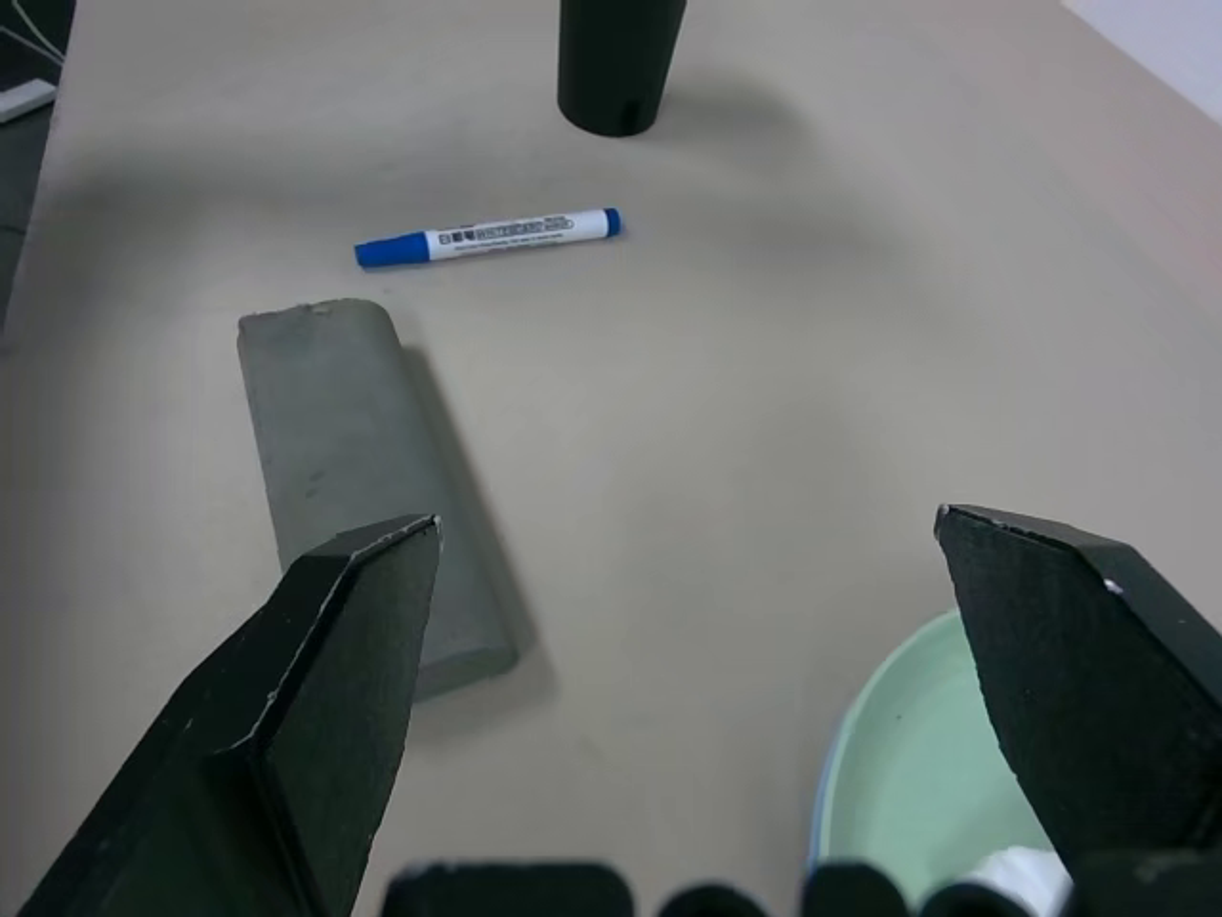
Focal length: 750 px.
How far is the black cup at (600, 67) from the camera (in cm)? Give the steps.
Real span ≈ 5.3 cm
Endpoints: (561, 66), (668, 69)
Apparent span = √((668 − 561)² + (69 − 66)²) = 107 px
Distance from the camera = focal length × real span ÷ apparent span = 750 × 5.3 ÷ 107 = 37.1 cm
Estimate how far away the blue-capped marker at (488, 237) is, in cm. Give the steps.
Real span ≈ 11.5 cm
Endpoints: (355, 256), (618, 220)
Apparent span = √((618 − 355)² + (256 − 220)²) = 265 px
Distance from the camera = focal length × real span ÷ apparent span = 750 × 11.5 ÷ 265 = 32.5 cm
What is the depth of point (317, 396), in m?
0.24
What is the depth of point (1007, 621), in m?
0.09
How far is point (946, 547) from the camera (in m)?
0.10
